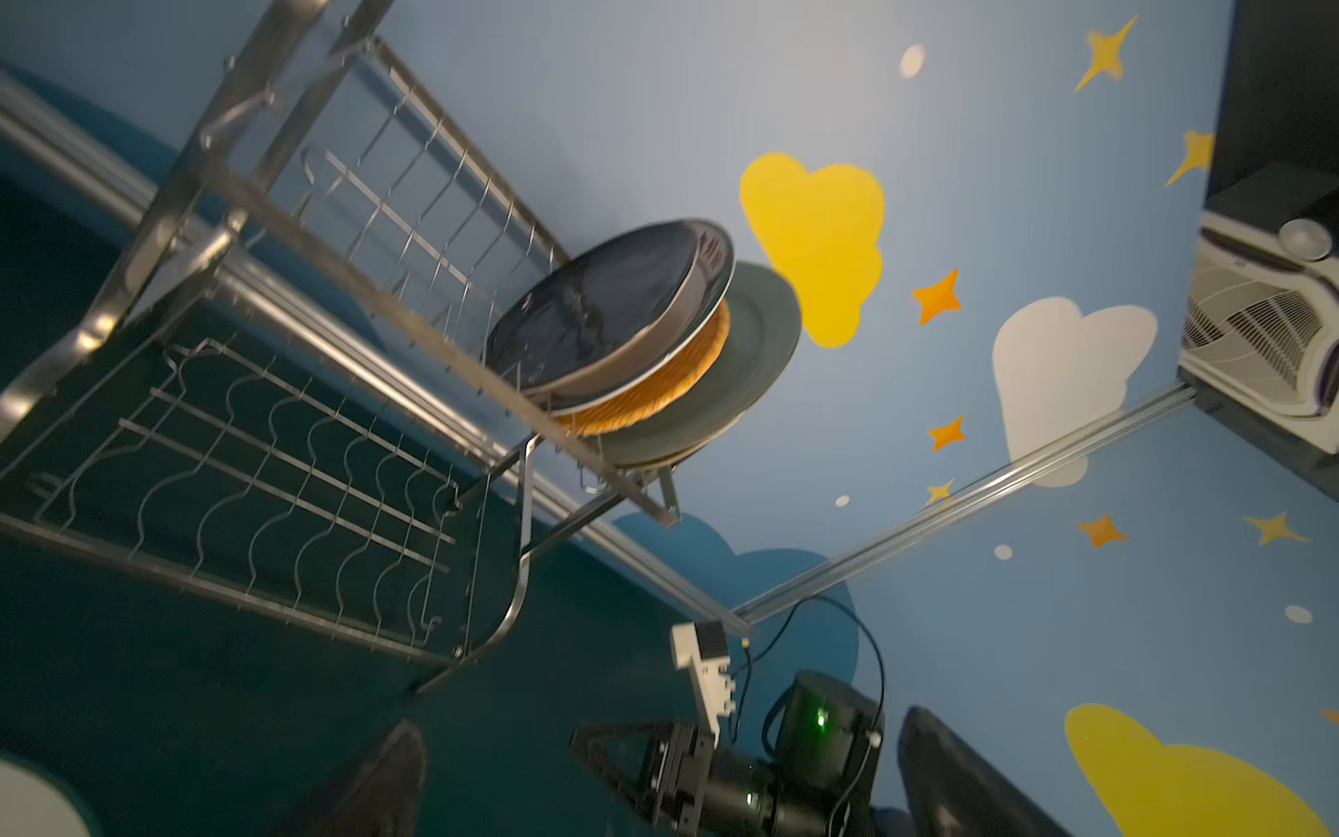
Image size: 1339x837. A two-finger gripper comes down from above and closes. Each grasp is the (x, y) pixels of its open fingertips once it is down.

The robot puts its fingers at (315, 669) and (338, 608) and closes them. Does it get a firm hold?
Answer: No

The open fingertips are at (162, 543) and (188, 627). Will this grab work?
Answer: Yes

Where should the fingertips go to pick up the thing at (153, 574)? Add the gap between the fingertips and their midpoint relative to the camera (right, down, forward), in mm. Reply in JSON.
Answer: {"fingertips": [[221, 624], [243, 588]], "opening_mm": 31, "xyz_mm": [-340, 105, 372]}

